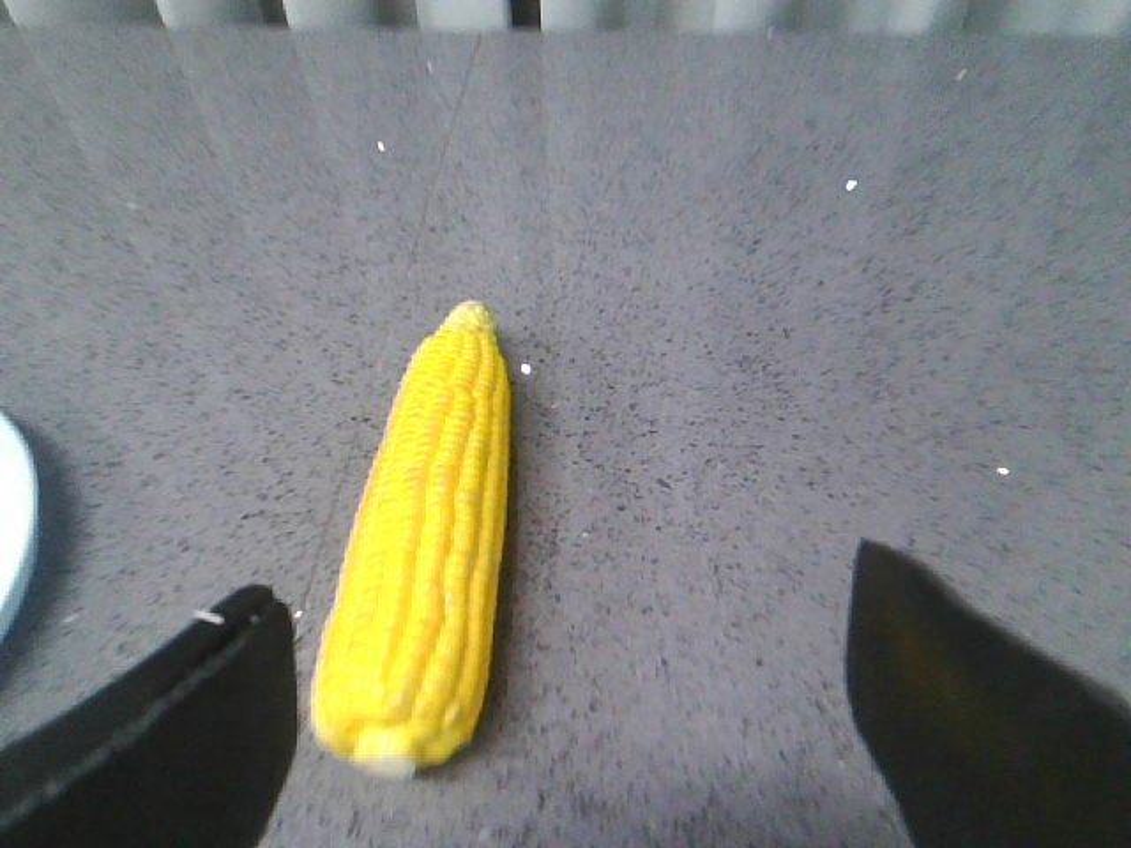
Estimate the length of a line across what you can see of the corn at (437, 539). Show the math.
True size ≈ 4.6 cm
Edges: (356, 522), (501, 553)
Size in pixels = √((501 - 356)² + (553 - 522)²) = 148 px
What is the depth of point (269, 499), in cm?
32.8
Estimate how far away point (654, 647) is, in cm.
28.6
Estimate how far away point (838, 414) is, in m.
0.346
